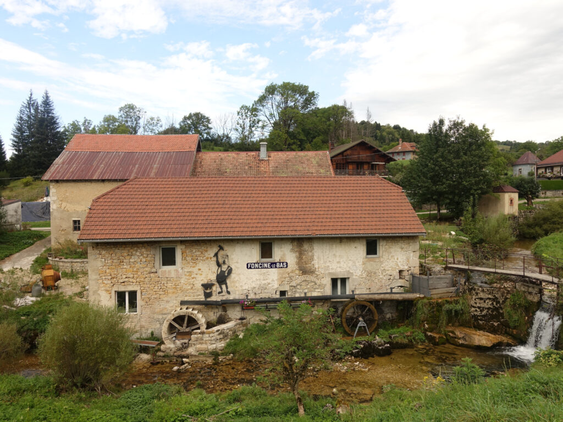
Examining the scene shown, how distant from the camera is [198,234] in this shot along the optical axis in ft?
42.1

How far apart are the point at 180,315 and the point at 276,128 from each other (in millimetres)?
37313

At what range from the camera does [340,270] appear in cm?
1376

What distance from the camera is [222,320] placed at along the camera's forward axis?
1315 cm

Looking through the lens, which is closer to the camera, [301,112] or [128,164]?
[128,164]

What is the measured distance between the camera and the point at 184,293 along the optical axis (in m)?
13.0

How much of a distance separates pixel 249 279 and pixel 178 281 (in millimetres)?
2608

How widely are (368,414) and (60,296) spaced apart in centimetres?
1490

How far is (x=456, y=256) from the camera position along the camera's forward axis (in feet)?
63.3

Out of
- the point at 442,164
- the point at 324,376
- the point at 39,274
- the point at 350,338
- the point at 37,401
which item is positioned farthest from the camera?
the point at 442,164

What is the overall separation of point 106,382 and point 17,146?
167 ft

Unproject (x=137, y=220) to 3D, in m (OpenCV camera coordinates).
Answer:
(-5.35, 0.36, 13.08)

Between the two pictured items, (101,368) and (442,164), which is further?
(442,164)

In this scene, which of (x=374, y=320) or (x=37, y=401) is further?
(x=374, y=320)

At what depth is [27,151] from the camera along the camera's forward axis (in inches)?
1762

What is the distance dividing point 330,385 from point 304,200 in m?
7.11

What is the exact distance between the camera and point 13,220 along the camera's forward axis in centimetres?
2691

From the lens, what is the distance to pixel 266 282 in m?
13.4

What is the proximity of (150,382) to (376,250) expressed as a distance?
9.20 metres

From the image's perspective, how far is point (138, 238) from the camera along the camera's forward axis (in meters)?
12.5

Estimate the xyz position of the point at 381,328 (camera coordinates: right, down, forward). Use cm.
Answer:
(387, 457, 1366)

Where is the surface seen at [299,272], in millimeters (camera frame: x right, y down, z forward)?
(686, 2355, 13539)

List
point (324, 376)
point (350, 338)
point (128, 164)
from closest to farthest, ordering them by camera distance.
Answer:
point (324, 376) < point (350, 338) < point (128, 164)
